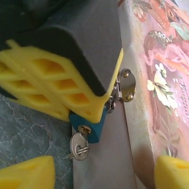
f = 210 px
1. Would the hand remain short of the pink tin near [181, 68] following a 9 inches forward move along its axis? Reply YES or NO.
NO.
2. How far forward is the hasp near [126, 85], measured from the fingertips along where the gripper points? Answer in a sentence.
Depth-wise, along the approach, the hasp near [126, 85] lies in front of the fingers by 2.0 inches.
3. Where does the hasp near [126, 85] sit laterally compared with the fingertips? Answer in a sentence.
The lateral offset of the hasp near [126, 85] from the gripper fingertips is 0.5 inches right.
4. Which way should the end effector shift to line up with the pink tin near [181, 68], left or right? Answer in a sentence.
To reach the pink tin near [181, 68], the hand has to go right.
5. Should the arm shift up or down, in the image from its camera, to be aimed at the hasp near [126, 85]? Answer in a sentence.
To point right at the hasp near [126, 85], the image-frame shift for the gripper is up.
